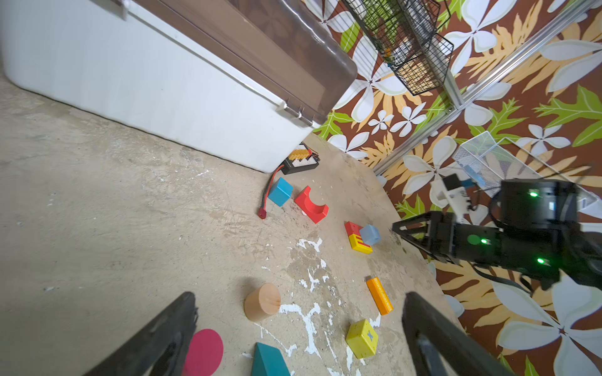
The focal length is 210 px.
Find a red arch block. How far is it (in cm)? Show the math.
Position in the image: (316, 212)
Opposite edges: (300, 193), (324, 218)
Size in pixels = √((324 − 300)² + (218 − 193)²) = 35 px
Physical size ≈ 6.3 cm
Distance = focal length × physical size ÷ size in pixels = 210 × 6.3 ÷ 35 = 37.8 cm
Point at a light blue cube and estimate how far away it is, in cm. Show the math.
Position in the image: (281, 192)
Opposite edges: (273, 201), (288, 183)
Size in pixels = √((288 − 273)² + (201 − 183)²) = 23 px
Physical size ≈ 3.9 cm
Distance = focal length × physical size ÷ size in pixels = 210 × 3.9 ÷ 23 = 35.6 cm
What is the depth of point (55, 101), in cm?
22.0
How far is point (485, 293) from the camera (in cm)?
64.0
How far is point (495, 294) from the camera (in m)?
0.624
